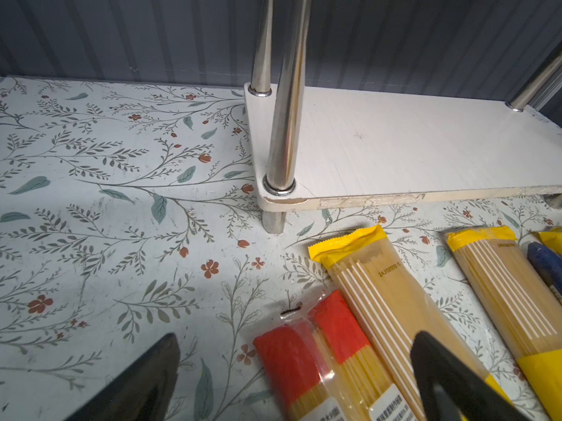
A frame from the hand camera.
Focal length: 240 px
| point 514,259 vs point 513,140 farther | Point 513,140. |
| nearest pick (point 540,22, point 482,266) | Point 482,266. |
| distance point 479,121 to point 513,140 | 0.05 m. |
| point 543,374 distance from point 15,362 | 0.41 m. |
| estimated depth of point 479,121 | 0.35 m. |
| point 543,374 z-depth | 0.19 m. |
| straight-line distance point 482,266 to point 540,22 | 0.61 m. |
